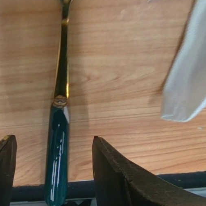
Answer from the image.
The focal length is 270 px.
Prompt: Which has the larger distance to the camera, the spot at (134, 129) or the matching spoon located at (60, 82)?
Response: spot at (134, 129)

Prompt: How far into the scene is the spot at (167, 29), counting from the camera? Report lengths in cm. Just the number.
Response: 14.1

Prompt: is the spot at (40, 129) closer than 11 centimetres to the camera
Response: no

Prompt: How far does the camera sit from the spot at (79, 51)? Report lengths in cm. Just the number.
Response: 13.9

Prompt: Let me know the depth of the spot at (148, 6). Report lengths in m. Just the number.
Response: 0.134

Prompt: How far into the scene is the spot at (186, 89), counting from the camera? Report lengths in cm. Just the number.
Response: 16.0

